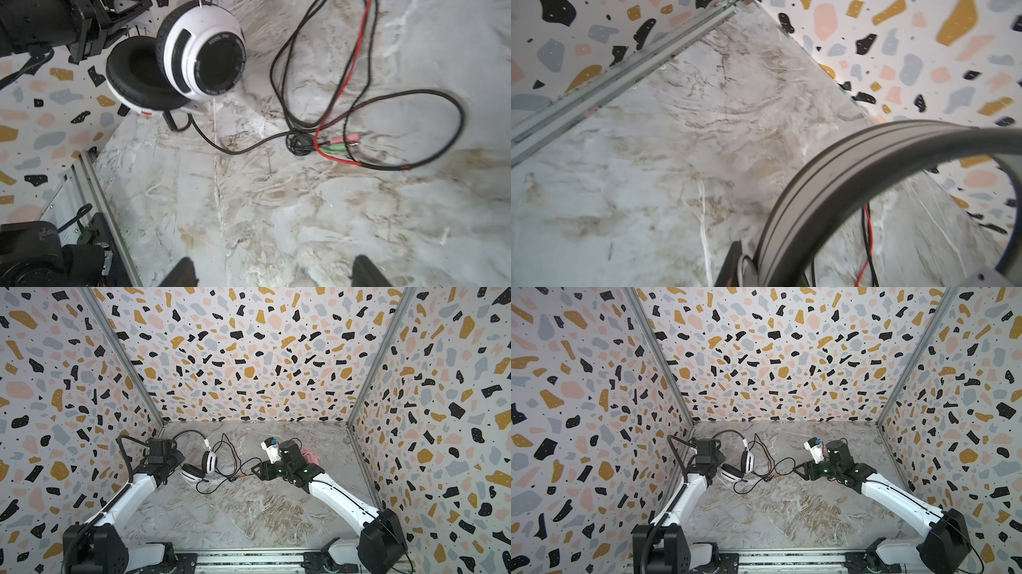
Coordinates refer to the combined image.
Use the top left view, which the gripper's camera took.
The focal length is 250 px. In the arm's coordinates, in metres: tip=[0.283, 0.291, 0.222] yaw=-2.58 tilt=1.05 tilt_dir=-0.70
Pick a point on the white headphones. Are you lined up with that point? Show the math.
White headphones: at (200, 55)
Spot straight below the gripper: (367, 271)
Gap right in the picture ≈ -0.091 m
Gap up in the picture ≈ 0.169 m
Picture right, in the arm's axes = (cos(yaw), sin(yaw)) = (cos(-2.58), sin(-2.58)) = (-0.846, -0.533)
Picture up, in the arm's axes = (-sin(yaw), cos(yaw)) = (0.533, -0.846)
Move = gap right · picture right + gap up · picture up = -0.091 · (-0.846, -0.533) + 0.169 · (0.533, -0.846) = (0.167, -0.094) m
Goal = tip + move = (0.283, 0.291) + (0.167, -0.094) = (0.450, 0.197) m
Distance to move = √(0.167² + (-0.094)²) = 0.192 m
Lined up (within 0.02 m)? 0.192 ≥ 0.02, so no
